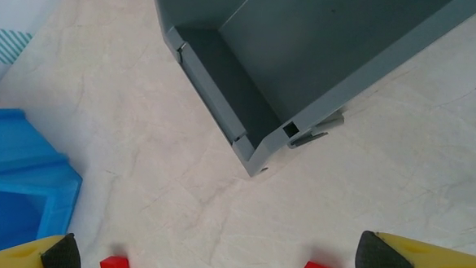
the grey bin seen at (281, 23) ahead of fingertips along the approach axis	22.8 cm
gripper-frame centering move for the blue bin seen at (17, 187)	left: 22.7 cm and down: 14.9 cm
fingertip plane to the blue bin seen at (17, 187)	23.0 cm
